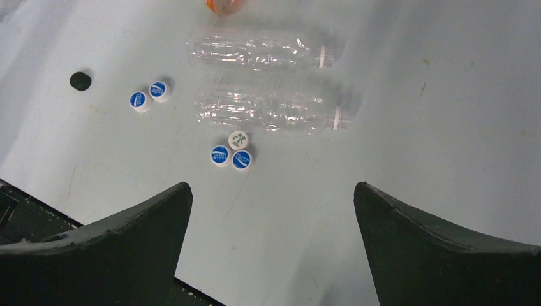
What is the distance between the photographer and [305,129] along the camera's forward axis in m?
0.400

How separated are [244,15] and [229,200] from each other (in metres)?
0.300

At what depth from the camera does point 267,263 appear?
37.0 centimetres

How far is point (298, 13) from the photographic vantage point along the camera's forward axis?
0.440 m

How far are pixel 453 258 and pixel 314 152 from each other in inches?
12.97

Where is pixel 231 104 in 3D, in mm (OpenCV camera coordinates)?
(-64, -74, 420)

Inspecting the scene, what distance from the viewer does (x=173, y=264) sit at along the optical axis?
0.121m

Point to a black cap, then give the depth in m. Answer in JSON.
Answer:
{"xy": [80, 81], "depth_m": 0.452}

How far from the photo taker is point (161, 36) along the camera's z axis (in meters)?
0.460

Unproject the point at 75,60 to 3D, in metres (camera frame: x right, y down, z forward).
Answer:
(-0.340, -0.160, 0.468)

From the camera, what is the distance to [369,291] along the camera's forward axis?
350mm

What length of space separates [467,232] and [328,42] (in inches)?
15.68

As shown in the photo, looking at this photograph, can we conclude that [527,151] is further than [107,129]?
No

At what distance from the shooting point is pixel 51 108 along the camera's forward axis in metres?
0.453

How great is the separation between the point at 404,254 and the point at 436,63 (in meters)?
0.403

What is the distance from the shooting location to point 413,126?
386mm

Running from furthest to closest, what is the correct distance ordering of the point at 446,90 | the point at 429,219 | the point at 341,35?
the point at 341,35
the point at 446,90
the point at 429,219

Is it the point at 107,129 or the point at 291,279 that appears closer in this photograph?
the point at 291,279
